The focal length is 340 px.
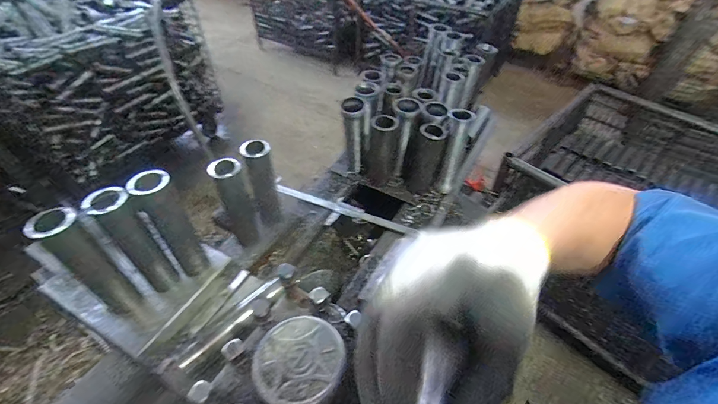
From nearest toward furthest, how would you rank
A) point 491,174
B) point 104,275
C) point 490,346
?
point 490,346 → point 104,275 → point 491,174

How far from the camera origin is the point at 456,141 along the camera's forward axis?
71.2 centimetres

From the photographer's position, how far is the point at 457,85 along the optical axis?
821 mm

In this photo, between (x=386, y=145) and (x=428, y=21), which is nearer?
(x=386, y=145)

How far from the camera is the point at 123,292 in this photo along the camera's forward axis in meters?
0.491

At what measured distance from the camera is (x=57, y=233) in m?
0.389

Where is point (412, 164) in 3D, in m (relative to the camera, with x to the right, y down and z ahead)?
(0.122, -0.087, 0.782)

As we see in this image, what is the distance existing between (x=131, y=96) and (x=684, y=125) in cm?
265.4

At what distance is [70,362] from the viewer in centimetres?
83.8

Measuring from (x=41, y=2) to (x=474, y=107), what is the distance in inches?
78.09

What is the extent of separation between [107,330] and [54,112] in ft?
4.760

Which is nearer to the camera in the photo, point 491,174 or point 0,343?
point 0,343

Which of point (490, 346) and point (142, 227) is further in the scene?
point (142, 227)

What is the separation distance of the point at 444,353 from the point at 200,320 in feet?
1.510

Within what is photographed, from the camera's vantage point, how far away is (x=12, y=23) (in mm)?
1510

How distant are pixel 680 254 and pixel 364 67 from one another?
2730 mm

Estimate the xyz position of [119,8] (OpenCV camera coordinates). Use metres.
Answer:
(-1.226, -0.989, 1.741)

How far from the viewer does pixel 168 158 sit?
203.0 centimetres

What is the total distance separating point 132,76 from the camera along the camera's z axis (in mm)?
1677

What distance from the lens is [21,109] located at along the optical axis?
1411 mm

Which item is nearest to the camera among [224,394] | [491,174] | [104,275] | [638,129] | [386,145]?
[224,394]

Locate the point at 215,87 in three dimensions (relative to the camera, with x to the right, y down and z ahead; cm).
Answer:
(-87.7, -70.2, 208.0)

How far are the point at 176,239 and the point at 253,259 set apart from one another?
7.14 inches
